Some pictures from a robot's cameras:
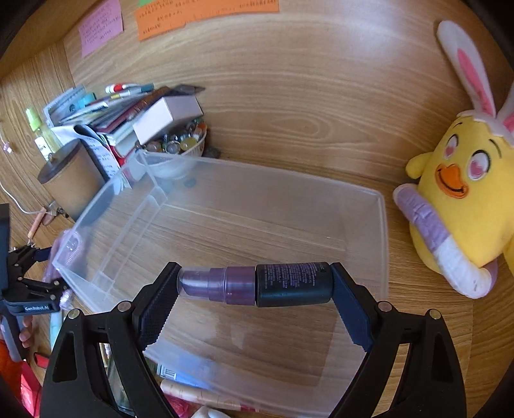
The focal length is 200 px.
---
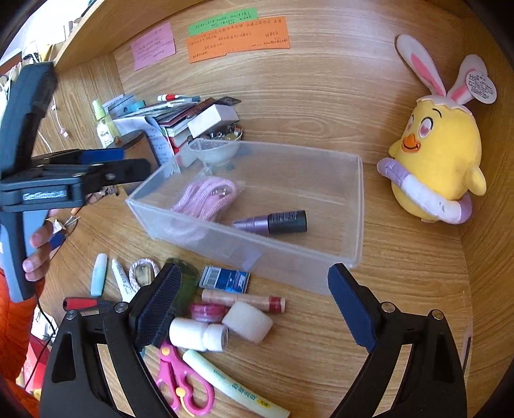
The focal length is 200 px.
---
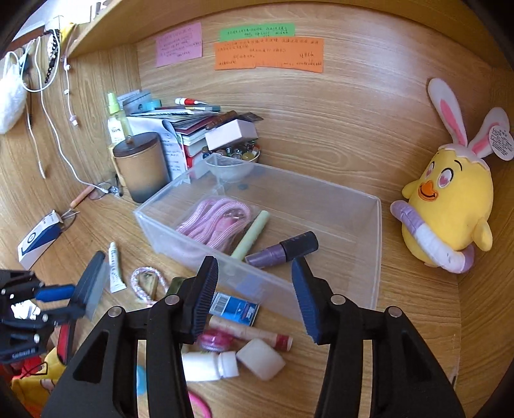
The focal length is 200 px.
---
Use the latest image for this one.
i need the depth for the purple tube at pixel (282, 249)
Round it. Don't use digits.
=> nine inches
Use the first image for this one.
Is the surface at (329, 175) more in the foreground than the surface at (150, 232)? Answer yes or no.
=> no
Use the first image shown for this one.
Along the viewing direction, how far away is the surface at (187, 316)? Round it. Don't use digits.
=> six inches
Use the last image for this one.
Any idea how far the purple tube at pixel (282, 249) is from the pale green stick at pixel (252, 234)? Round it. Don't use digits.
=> two inches
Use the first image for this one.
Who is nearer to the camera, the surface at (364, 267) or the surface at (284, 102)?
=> the surface at (364, 267)
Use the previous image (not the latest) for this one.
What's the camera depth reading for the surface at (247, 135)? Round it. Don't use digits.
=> sixteen inches
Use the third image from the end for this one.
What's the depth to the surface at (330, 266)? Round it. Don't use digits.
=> four inches
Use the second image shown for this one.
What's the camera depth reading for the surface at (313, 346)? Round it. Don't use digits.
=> six inches
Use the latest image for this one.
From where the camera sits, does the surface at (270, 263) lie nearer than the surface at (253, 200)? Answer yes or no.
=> yes
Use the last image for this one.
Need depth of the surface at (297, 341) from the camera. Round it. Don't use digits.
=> seven inches
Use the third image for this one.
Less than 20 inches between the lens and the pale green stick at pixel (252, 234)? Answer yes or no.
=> yes
